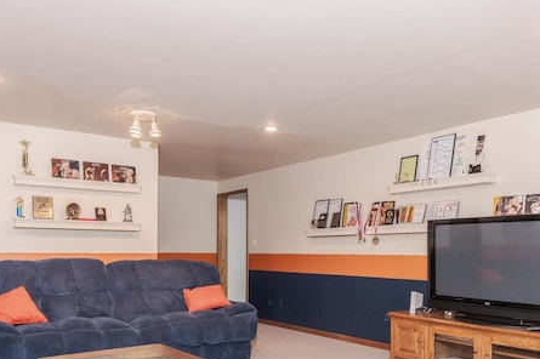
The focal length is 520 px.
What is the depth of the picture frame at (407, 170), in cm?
519.5
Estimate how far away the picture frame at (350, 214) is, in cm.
589.1
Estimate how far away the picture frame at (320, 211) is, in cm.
630.5
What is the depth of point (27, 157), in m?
4.922
